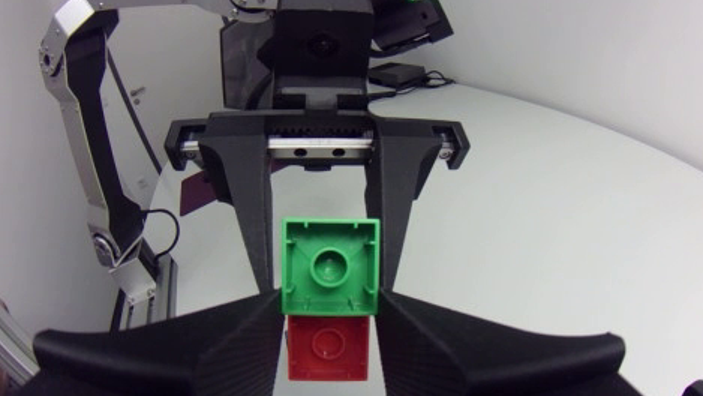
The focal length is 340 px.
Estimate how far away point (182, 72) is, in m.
2.451
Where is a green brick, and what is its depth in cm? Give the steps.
Pixel: (329, 246)
Edge pixels: (329, 316), (331, 220)
Span in pixels = √((331 − 329)² + (316 − 220)²) = 96 px
Physical span ≈ 3.2 cm
Depth = focal length × physical span ÷ span in pixels = 340 × 3.2 ÷ 96 = 11.3 cm
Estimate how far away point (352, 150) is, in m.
0.175
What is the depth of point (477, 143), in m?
0.624
